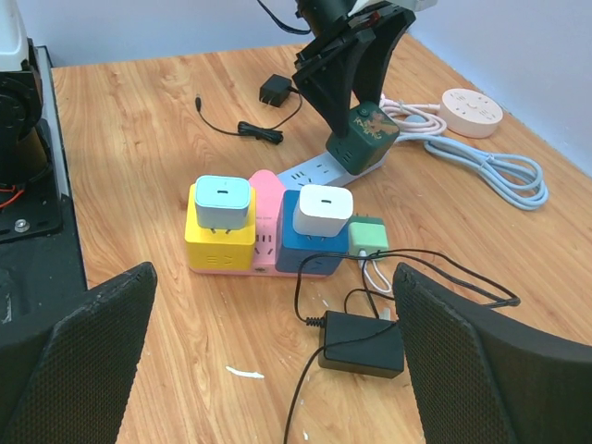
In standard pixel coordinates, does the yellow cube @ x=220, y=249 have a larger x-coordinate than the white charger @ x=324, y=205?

No.

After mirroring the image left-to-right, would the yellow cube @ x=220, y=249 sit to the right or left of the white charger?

Right.

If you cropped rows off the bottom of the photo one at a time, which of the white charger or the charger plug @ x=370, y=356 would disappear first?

The charger plug.

